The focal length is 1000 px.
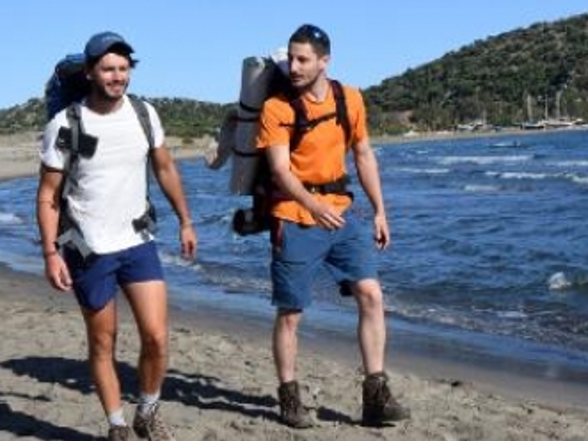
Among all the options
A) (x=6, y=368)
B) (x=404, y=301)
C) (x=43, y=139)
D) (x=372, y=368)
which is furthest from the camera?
(x=404, y=301)

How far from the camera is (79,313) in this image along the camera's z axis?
8809mm

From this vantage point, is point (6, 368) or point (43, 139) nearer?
point (43, 139)

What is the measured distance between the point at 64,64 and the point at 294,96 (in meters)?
1.07

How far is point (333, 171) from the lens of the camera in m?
4.82

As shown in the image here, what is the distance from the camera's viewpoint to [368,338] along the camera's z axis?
501cm

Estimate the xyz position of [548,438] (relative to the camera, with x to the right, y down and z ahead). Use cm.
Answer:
(123, 106, 497)

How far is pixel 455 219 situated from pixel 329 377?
553 inches

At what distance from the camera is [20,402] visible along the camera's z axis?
18.2 feet

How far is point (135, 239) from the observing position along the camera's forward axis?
4.25m

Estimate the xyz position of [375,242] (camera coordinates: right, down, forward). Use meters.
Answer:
(0.41, 0.11, 5.04)

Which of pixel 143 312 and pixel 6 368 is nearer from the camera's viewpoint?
pixel 143 312

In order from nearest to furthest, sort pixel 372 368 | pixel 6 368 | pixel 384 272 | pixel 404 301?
pixel 372 368
pixel 6 368
pixel 404 301
pixel 384 272

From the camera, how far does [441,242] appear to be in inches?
606

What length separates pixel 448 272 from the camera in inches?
483

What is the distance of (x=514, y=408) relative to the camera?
5636mm

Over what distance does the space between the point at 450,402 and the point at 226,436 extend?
1.42 metres

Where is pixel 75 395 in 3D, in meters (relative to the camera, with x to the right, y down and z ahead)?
(-1.27, 1.02, 5.72)

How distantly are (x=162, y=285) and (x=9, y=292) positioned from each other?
6.90m

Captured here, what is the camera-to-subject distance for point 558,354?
7.88m

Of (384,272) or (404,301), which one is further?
(384,272)

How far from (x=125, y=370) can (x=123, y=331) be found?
5.44 ft

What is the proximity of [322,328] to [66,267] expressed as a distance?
4.90 metres
